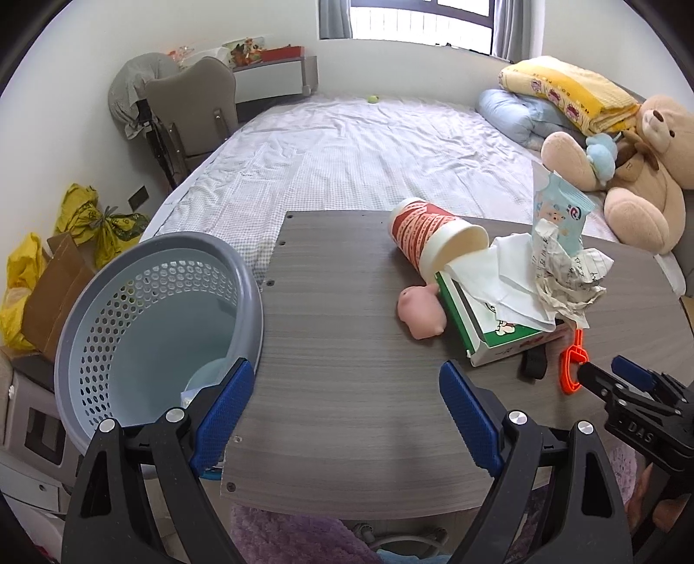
The chair at x=191, y=109 is how far from the camera? ~81.9 cm
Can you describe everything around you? I'm in a bedroom, facing a grey wood-look table with a paper cup, crumpled paper, a box and a small pink toy on it. A grey basket stands to the left, and black grippers with blue pads reach in from the bottom and right. Behind the table is a bed with pale sheets, folded bedding and a big teddy bear, with a window at the back.
How far back from the lens is the grey wood table at x=347, y=347? ~20.5 cm
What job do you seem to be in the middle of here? I seem to be clearing rubbish off the table and into the basket beside it.
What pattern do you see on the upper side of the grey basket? Rows of small holes
From where the camera stands, is the bed at x=369, y=148 or the pink pig toy at x=421, y=310 closer? The pink pig toy
Which is at less depth: the point at x=247, y=193 or the red-and-white paper cup at x=427, y=237? The red-and-white paper cup at x=427, y=237
